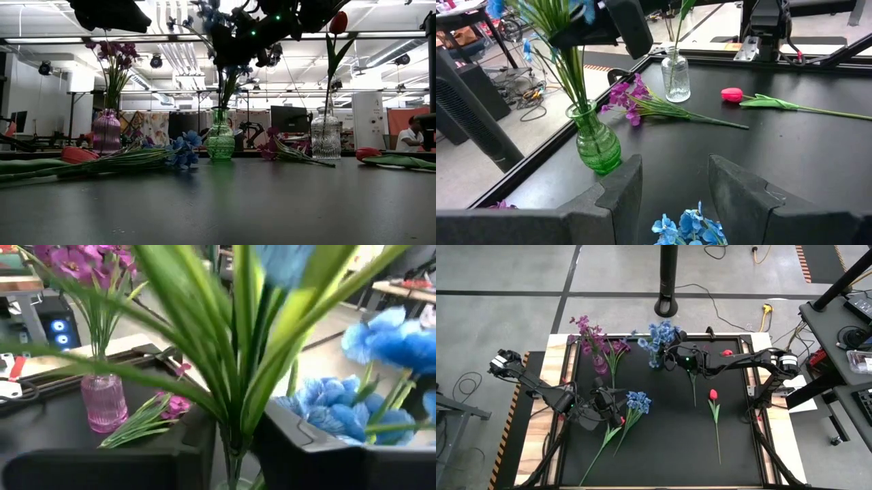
L/R of the blooms at column 381, row 341 w.r.t. gripper:
right
distance from camera to the blooms at column 381, row 341:
0.099 m
